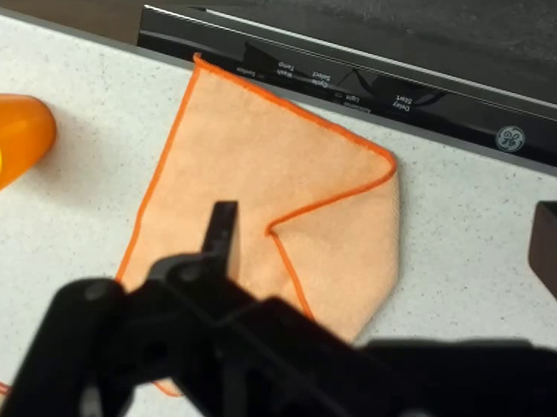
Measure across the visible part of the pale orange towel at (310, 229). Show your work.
Actual span ≈ 19.8 cm
Endpoints: (155, 170), (398, 262)
Span in pixels = √((398 - 155)² + (262 - 170)²) = 260 px
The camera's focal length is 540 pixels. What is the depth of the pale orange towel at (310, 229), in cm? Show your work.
Distance from the camera = focal length × actual span / span in pixels = 540 × 19.8 / 260 = 41.1 cm
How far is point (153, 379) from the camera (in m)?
0.118
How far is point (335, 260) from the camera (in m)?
0.404
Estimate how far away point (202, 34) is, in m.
0.466
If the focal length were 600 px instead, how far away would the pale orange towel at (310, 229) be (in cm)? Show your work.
Distance from the camera = focal length × actual span / span in pixels = 600 × 19.8 / 260 = 45.7 cm
